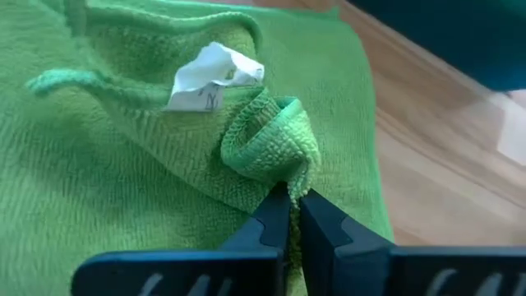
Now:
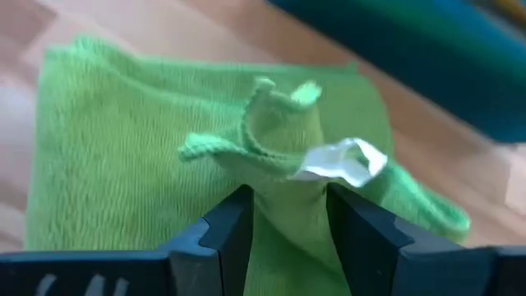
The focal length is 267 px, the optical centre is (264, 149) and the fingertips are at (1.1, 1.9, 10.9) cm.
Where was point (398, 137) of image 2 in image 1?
[389, 88]
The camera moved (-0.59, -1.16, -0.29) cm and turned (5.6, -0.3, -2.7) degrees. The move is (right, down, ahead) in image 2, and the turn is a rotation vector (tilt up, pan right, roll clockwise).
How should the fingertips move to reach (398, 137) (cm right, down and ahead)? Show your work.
In image 1: (389, 88)
Lens distortion: small, but the point shifts too little to triangulate reliably
Depth ≈ 18.3 cm
Right of the camera = (x − centre x) × depth ÷ focal length = (398 − 264) × 18.3 ÷ 267 = 9.2 cm
Down from the camera = (y − centre y) × depth ÷ focal length = (137 − 149) × 18.3 ÷ 267 = -0.8 cm
From the fingertips = (right, down, depth) − fingertips = (9.2, -0.8, 18.3) − (1.1, 1.9, 10.9) = (8.1, -2.7, 7.4) cm
Between the fingers? no
